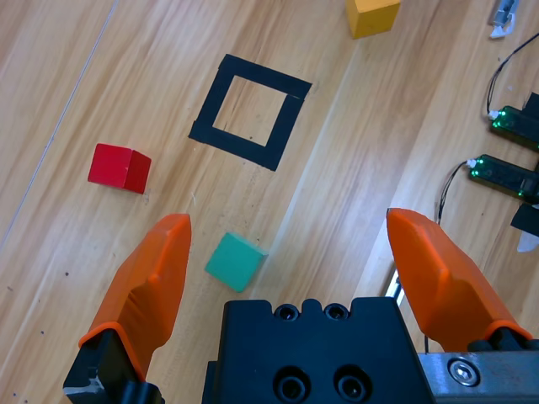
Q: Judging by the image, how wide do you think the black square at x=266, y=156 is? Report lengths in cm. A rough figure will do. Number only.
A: 10
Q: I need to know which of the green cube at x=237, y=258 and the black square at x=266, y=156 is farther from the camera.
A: black square
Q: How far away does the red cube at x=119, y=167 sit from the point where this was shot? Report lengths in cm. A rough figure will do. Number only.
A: 32
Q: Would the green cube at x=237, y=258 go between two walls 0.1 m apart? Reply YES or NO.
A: YES
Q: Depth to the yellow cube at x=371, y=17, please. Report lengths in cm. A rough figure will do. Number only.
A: 32
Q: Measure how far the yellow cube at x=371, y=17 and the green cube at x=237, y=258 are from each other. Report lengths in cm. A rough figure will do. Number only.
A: 27
